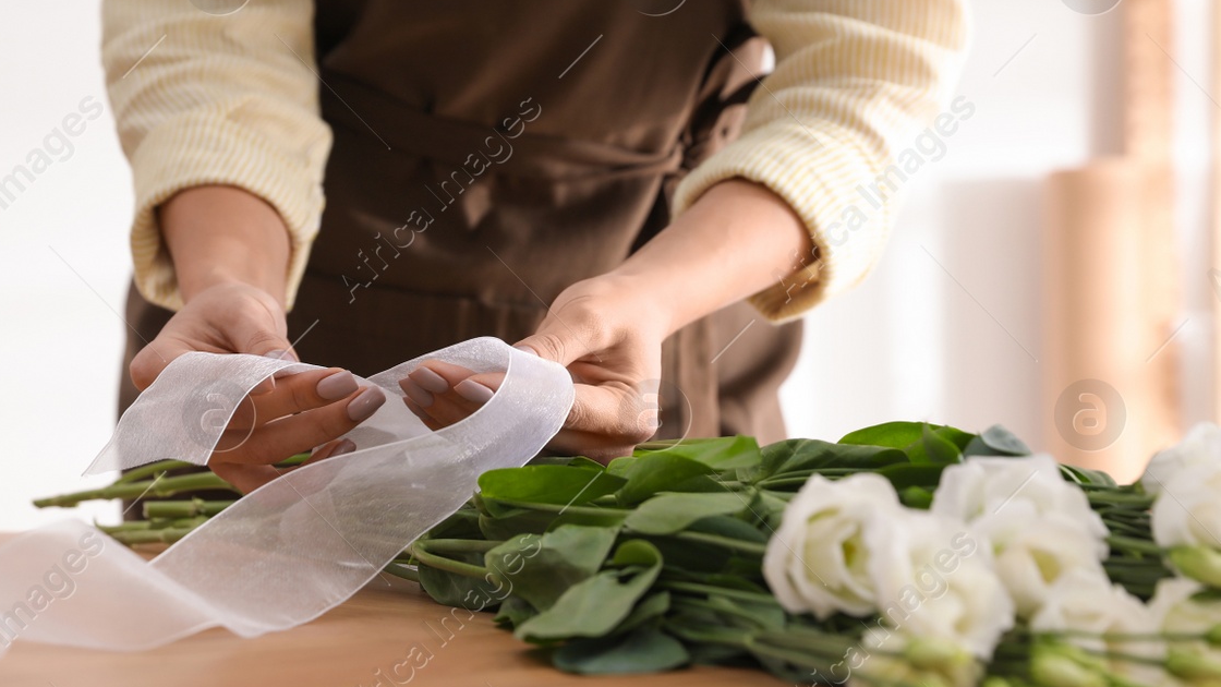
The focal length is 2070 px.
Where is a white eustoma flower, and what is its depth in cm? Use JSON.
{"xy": [1026, 521], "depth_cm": 74.4}
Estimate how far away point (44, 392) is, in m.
2.476
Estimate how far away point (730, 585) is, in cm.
80.0
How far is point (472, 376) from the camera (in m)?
0.954
